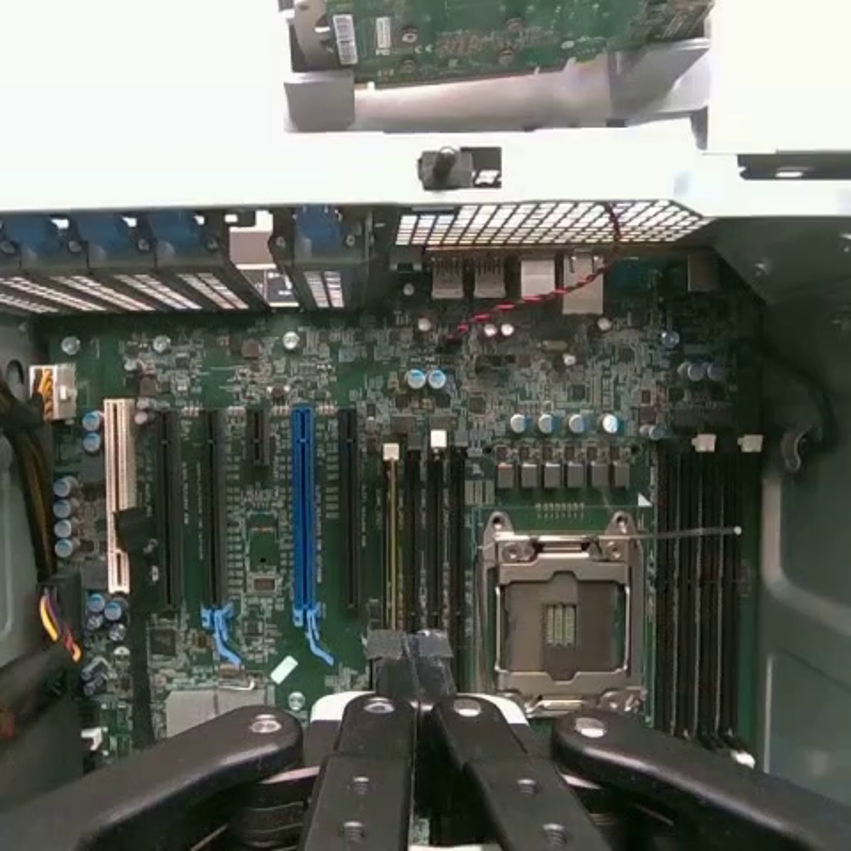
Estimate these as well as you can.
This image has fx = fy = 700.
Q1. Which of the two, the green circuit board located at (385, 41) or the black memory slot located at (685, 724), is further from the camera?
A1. The black memory slot.

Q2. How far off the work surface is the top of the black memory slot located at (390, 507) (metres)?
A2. Around 0.023 meters.

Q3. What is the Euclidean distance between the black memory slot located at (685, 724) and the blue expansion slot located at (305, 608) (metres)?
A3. Around 0.184 meters.

